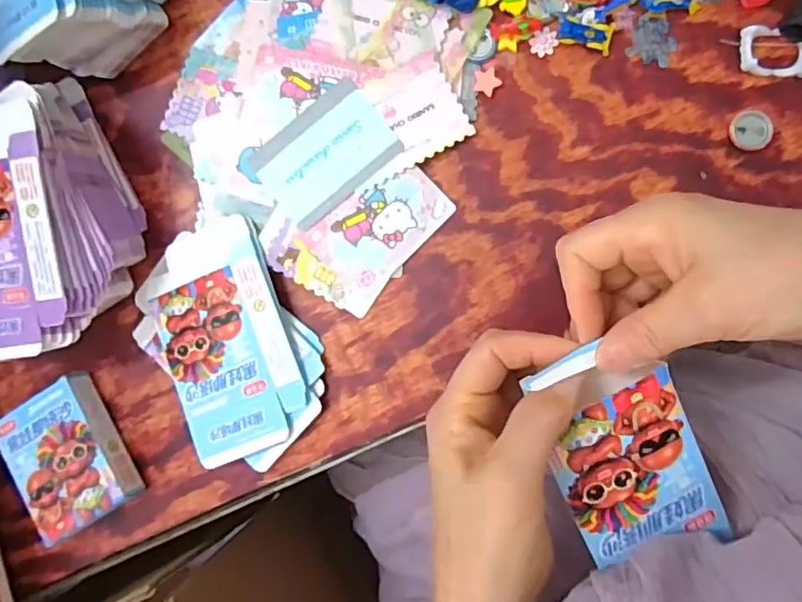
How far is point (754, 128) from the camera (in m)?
0.346
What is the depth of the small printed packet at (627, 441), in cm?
26.2
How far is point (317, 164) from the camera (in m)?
0.371
